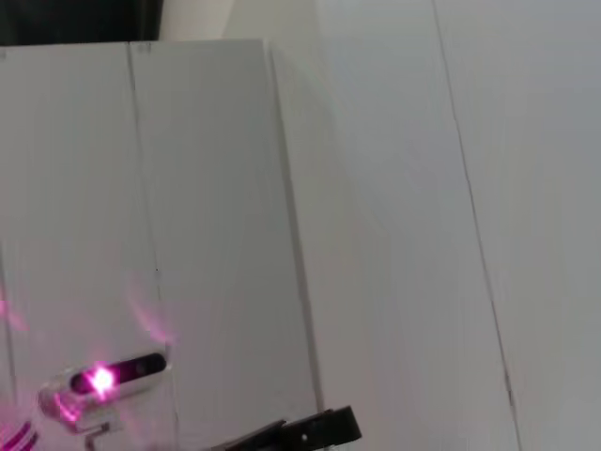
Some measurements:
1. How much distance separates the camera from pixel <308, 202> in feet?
I'd estimate 4 ft.
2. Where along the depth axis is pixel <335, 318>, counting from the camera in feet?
Approximately 4 ft.
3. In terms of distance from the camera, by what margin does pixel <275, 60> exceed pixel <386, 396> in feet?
Around 1 ft deeper.
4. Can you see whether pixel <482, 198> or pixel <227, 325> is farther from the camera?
Pixel <227, 325> is further away.
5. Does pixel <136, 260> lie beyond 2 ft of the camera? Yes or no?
yes
